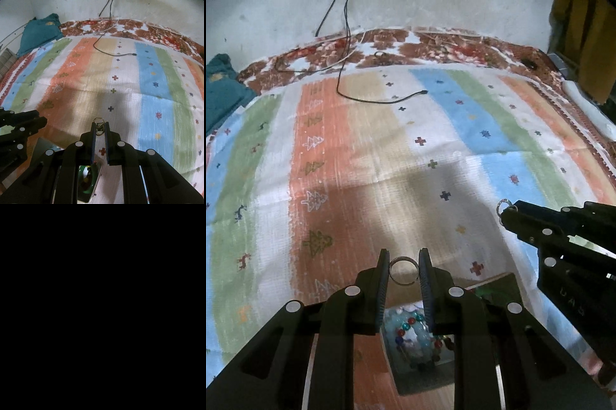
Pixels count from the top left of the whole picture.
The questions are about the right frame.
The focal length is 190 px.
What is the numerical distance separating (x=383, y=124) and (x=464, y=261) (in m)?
0.277

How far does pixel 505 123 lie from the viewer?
1.286ft

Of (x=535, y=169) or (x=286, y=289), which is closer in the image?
(x=286, y=289)

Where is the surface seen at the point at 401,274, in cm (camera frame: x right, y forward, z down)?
(-1.2, 22.2, 8.4)

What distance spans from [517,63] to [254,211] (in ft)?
3.630

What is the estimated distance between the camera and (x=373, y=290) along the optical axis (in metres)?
0.082

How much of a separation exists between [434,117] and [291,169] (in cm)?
28.8

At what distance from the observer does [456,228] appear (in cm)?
25.9

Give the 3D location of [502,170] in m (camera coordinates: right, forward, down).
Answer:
(0.159, 0.310, -0.060)

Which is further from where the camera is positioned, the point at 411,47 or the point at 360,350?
the point at 411,47

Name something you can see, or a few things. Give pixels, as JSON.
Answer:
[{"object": "black cable", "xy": [381, 102]}, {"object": "silver ring", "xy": [403, 272]}]

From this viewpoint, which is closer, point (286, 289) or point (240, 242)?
point (286, 289)

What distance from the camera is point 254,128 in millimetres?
328

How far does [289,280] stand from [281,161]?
0.212 m

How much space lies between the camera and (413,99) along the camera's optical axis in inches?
15.60

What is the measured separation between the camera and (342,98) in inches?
15.03

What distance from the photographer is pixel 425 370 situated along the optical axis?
159mm

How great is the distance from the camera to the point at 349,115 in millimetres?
353
